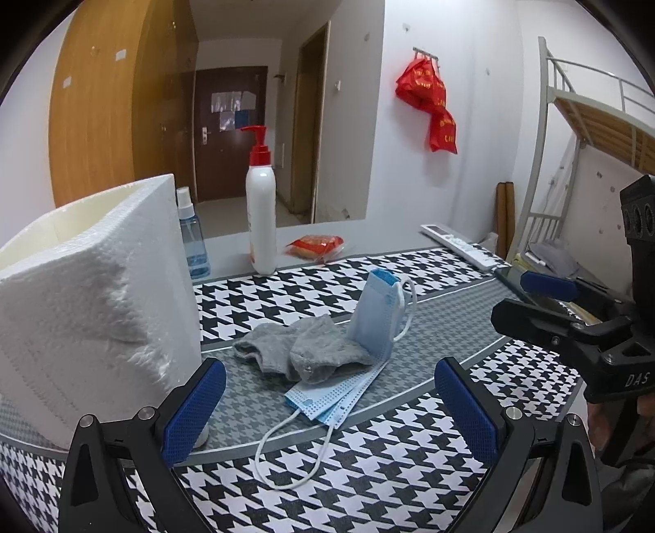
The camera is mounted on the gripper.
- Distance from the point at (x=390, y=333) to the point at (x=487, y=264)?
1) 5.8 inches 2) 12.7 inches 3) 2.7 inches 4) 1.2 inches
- 2) 12.7 inches
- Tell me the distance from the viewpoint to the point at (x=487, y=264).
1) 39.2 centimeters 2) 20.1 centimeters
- 1) 39.2 centimeters
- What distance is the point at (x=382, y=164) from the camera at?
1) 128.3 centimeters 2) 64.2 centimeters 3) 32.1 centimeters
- 1) 128.3 centimeters
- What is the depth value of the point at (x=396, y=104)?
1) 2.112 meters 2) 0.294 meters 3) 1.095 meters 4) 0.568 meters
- 3) 1.095 meters
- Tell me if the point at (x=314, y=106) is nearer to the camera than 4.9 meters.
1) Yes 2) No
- 1) Yes
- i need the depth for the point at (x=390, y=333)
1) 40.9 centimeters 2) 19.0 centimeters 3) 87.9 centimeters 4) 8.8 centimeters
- 2) 19.0 centimeters
